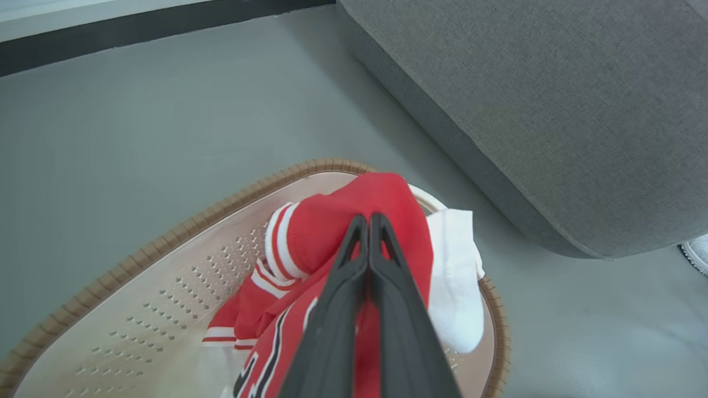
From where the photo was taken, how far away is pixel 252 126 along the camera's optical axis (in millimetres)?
400

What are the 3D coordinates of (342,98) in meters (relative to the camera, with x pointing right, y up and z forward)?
(-0.017, 0.162, 0.476)

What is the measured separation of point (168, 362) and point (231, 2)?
489 millimetres

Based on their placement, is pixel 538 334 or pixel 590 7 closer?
pixel 590 7

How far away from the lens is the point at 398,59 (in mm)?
382

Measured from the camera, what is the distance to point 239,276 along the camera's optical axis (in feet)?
0.90

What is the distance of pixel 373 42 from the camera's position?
1.317 feet

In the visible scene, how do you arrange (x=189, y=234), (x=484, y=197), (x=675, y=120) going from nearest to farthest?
(x=189, y=234) → (x=675, y=120) → (x=484, y=197)

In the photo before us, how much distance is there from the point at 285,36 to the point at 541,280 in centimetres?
58.1

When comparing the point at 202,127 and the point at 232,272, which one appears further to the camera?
the point at 202,127

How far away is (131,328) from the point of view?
0.649 feet

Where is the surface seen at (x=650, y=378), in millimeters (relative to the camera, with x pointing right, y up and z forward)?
(475, -287, 398)

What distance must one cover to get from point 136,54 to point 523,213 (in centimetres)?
55.6

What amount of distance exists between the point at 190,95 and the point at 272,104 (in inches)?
4.18

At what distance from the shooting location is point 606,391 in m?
0.37

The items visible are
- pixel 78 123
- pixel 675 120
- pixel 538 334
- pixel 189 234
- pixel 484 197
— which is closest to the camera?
pixel 189 234

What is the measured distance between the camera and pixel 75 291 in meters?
0.26

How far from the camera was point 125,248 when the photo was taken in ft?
0.94

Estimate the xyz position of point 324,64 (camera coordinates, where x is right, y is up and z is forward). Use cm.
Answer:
(-4.8, 22.6, 49.7)

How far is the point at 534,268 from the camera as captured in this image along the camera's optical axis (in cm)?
43.8

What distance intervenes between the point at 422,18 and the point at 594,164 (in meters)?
0.24

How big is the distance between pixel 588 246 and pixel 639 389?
0.956 feet

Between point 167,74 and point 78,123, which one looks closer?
point 78,123
